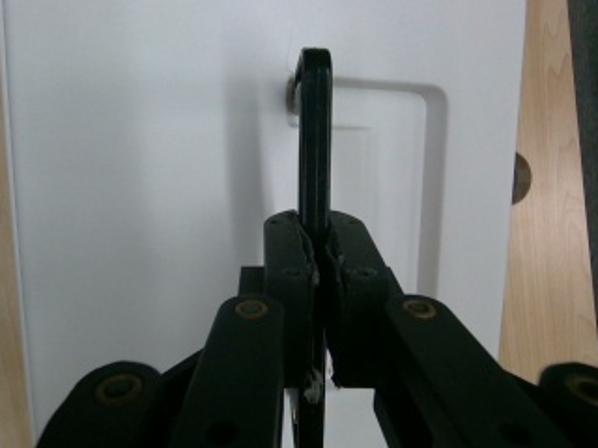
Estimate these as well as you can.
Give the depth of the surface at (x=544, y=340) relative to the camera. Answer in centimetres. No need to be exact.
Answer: 40 centimetres
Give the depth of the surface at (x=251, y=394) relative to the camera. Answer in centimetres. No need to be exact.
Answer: 5 centimetres
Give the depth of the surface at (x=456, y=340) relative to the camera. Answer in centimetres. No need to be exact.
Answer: 7 centimetres
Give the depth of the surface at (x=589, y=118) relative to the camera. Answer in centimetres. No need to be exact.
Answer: 120 centimetres
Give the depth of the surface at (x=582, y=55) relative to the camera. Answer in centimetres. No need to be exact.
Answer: 118 centimetres
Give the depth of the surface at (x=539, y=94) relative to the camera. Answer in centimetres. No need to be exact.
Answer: 38 centimetres
